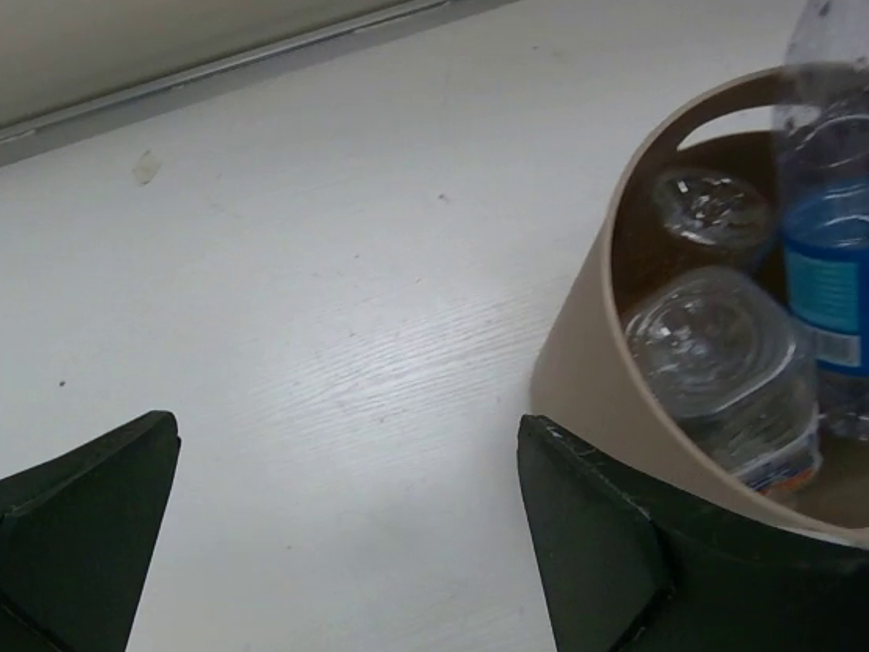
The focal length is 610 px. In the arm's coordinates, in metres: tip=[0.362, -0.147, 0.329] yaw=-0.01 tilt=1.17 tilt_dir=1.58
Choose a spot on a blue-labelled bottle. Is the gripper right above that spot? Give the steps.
Blue-labelled bottle: at (826, 111)
Going straight down, the gripper lands at: (380, 501)
Offset right in the picture ≈ 0.174 m
Offset up in the picture ≈ 0.126 m
Picture right, in the arm's axes = (cos(yaw), sin(yaw)) = (cos(-0.01), sin(-0.01)) = (1.000, -0.010)
Picture up, in the arm's axes = (-sin(yaw), cos(yaw)) = (0.010, 1.000)
Move = offset right * picture right + offset up * picture up = 0.174 * (1.000, -0.010) + 0.126 * (0.010, 1.000) = (0.175, 0.124) m
Goal = tip + move = (0.362, -0.147) + (0.175, 0.124) = (0.537, -0.023) m
Length of the move = sqrt(0.175^2 + 0.124^2) = 0.214 m
Lined up (within 0.02 m)? 0.214 >= 0.02, so no
